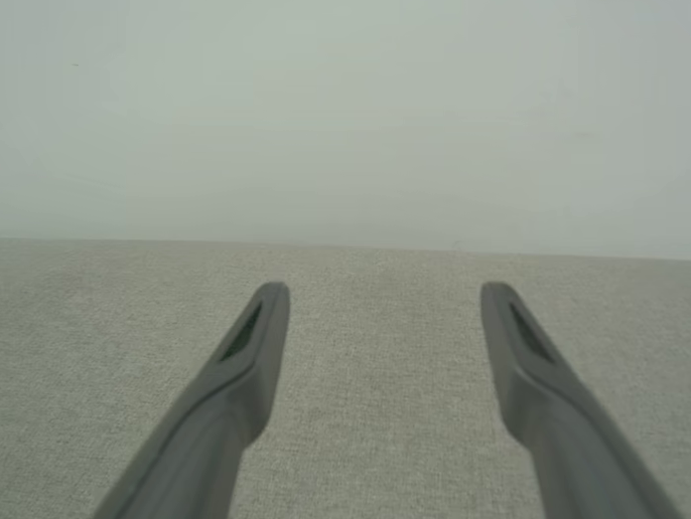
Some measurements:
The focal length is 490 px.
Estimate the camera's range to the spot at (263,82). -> 624 mm
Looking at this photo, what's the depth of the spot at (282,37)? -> 593 mm
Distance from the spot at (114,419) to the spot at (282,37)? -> 473 mm
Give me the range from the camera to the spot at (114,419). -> 301 mm
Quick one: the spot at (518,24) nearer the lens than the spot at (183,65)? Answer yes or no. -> Yes
